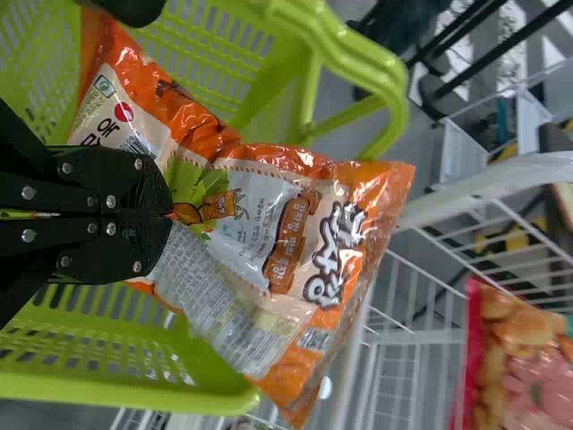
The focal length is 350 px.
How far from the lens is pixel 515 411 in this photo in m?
0.275

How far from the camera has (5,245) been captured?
0.292ft

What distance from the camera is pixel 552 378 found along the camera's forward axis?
27.5cm

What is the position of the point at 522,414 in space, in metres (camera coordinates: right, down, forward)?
(0.180, 0.157, 0.271)

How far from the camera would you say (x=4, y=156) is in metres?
0.099

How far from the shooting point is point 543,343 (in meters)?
0.290

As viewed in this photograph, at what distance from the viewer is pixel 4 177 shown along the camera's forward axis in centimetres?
9.1

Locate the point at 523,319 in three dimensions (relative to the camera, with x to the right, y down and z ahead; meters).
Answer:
(0.205, 0.094, 0.307)

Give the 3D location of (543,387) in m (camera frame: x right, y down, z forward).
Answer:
(0.198, 0.137, 0.275)

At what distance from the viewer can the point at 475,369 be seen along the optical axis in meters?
0.312

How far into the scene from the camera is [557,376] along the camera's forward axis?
10.80 inches

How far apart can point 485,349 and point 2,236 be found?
0.353 m

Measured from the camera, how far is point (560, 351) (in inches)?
11.13
